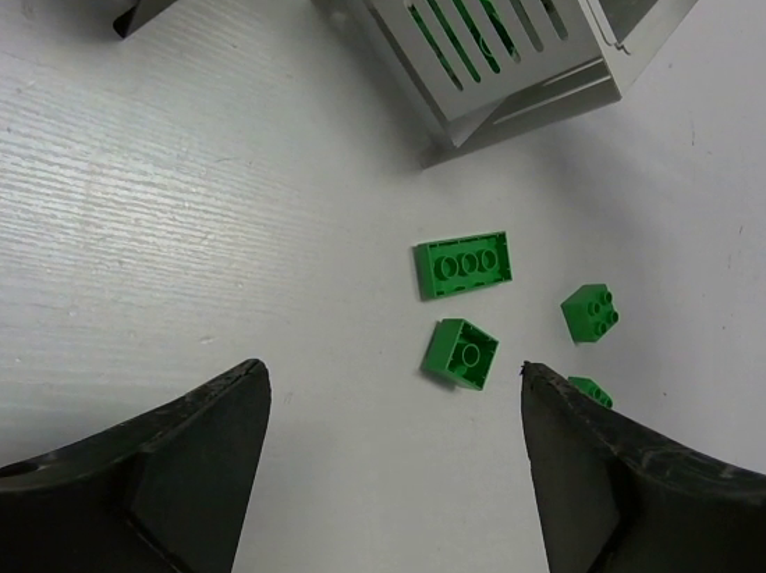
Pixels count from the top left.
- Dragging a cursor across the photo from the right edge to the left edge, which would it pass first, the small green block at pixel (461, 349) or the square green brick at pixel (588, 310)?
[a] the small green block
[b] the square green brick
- [b] the square green brick
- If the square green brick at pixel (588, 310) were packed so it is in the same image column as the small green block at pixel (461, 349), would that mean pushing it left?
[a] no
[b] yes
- [b] yes
